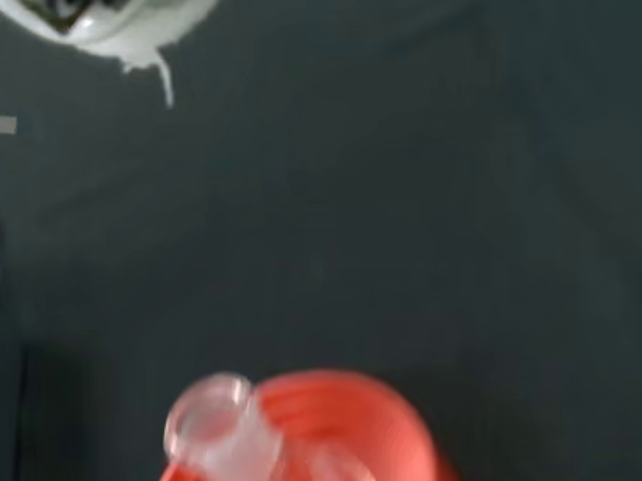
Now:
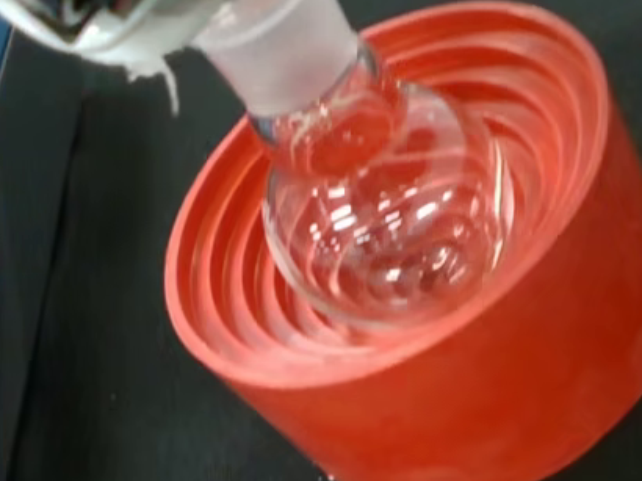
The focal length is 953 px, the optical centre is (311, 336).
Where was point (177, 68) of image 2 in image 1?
[108, 327]
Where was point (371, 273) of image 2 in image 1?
out of view
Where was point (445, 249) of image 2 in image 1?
out of view
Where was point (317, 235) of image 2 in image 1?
out of view
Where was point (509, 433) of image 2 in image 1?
out of view
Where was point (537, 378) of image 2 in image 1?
out of view
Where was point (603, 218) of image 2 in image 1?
out of view
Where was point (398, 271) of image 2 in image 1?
out of view
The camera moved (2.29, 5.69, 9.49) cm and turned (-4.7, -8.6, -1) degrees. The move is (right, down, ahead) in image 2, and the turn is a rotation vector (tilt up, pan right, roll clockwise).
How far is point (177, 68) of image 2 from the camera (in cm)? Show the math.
In image 1: (108, 327)
Lens distortion: small
With the camera's turn undone = (108, 327) rotated by (4.7, 8.6, 1) degrees = (254, 247)
Disparity in y = 247 - 68 = 179 px
Pixels from centre = 247 - 336 = -89 px
Depth = (focal length * move down - pixels from centre * move ahead) / disparity = (953 * 5.69 - (-89) * 9.49) / 179 = (5422.57 - (-844.61)) / 179 = 6267.18 / 179 = 35.0 cm
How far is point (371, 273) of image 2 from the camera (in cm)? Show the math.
In image 1: out of view, so can't triangulate
Depth: about 18.0 cm
